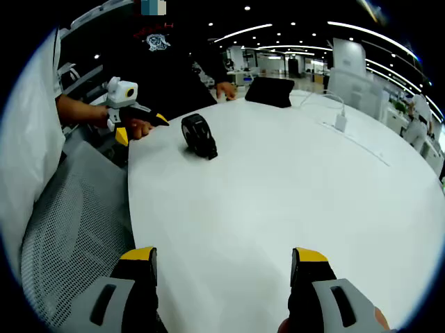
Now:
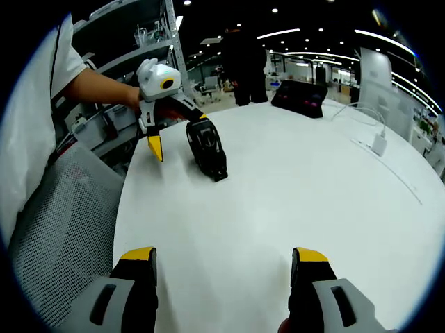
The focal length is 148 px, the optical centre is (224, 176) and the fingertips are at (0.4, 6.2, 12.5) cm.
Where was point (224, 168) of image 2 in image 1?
[214, 149]
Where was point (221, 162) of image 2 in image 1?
[211, 145]
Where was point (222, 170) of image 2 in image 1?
[213, 151]
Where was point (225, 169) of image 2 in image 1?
[215, 150]
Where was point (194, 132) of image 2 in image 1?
[190, 124]
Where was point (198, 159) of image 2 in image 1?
[194, 145]
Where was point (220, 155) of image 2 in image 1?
[210, 140]
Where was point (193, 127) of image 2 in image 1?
[190, 120]
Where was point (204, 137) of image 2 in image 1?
[199, 127]
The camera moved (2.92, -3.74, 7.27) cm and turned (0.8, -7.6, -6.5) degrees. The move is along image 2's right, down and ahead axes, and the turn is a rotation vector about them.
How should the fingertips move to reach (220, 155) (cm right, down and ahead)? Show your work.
Same point in image 1: (210, 140)
Lens distortion: small
Corrected for the turn = (210, 140) rotated by (-0.8, 7.6, 6.5) degrees = (234, 142)
Parallax in x = 234 − 220 = 14 px
Pixels from centre = 234 − 224 = 10 px
Depth = (focal length × move right − pixels from centre × move ahead) / parallax = (148 × 2.92 − 10 × 7.27) / 14 = (432.16 − 72.7) / 14 = 359.46 / 14 = 25.7 cm
Right of the camera = (x − centre x) × depth / focal length = (220 − 224) × 25.7 / 148 = -0.7 cm
Down from the camera = (y − centre y) × depth / focal length = (155 − 176) × 25.7 / 148 = -3.6 cm
From the fingertips = (right, down, depth) − fingertips = (-0.7, -3.6, 25.7) − (0.4, 6.2, 12.5) = (-1.1, -9.8, 13.2) cm
Between the fingers? no
